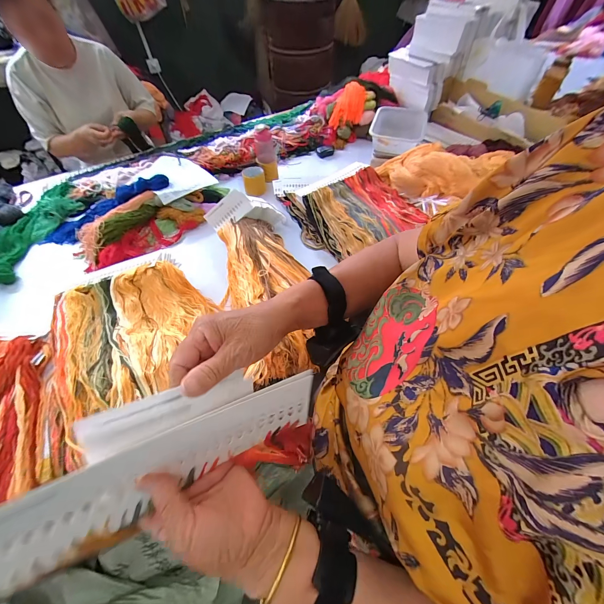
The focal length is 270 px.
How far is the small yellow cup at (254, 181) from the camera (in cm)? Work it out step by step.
Opposite edges: (255, 166), (255, 196)
Actual span ≈ 11.8 cm
Span in pixels = 196 - 166 = 30 px
Distance = focal length * actual span / span in pixels = 270 * 11.8 / 30 = 106.2 cm
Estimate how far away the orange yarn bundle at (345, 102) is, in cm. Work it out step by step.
Opposite edges: (354, 81), (335, 130)
Actual span ≈ 24.5 cm
Span in pixels = sqrt((354 - 335)^2 + (130 - 81)^2) = 53 px
Distance = focal length * actual span / span in pixels = 270 * 24.5 / 53 = 124.8 cm
